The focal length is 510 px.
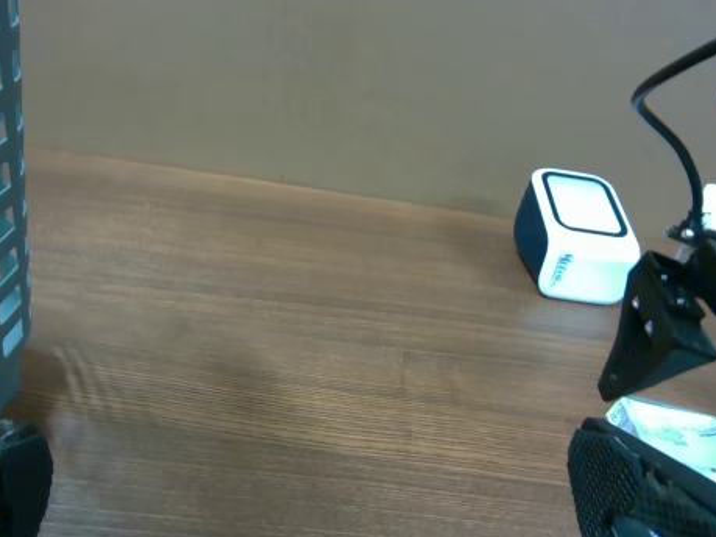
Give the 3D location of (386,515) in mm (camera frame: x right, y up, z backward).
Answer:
(15, -133, -274)

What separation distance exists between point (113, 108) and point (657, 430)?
1.979 ft

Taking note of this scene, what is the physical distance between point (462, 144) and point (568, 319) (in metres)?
0.236

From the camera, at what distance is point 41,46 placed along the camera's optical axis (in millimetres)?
532

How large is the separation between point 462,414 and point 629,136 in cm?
41.8

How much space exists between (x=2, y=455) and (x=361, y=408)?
27.4cm

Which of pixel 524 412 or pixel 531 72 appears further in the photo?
pixel 531 72

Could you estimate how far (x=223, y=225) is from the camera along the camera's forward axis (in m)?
0.507

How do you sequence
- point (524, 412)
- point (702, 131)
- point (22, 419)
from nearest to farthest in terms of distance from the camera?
1. point (22, 419)
2. point (524, 412)
3. point (702, 131)

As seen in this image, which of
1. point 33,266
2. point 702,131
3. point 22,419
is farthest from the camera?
point 702,131

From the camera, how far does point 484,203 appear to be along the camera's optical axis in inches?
25.02

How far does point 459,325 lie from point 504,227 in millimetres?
222

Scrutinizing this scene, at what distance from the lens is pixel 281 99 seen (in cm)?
56.7

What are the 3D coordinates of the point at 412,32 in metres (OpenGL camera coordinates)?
(0.056, 0.245, -0.531)

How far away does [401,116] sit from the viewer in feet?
1.895

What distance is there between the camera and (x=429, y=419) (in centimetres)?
33.9

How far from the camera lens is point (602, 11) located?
0.524 metres

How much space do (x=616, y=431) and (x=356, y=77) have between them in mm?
525

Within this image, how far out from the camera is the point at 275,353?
363 mm

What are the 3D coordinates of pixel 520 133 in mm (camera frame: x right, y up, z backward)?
(182, 153, -590)

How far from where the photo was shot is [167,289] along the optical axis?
0.404 metres

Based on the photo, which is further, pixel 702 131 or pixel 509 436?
pixel 702 131
